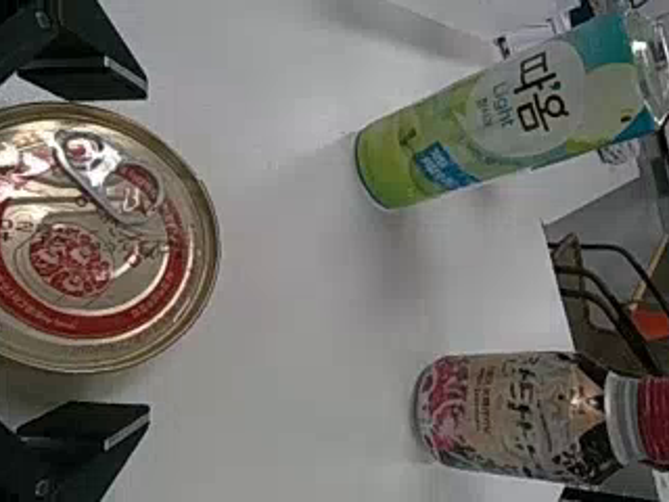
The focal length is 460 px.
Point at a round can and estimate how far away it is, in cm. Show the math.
Position in the image: (103, 245)
Edge pixels: (98, 109), (101, 370)
Size in the image = sqrt((101 - 98)**2 + (370 - 109)**2) = 261 px
True size ~ 7.6 cm
Distance from the camera = focal length * true size / size in the image = 460 * 7.6 / 261 = 13.4 cm
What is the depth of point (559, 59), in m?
0.191
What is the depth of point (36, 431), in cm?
12.5
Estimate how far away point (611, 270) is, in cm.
373.2
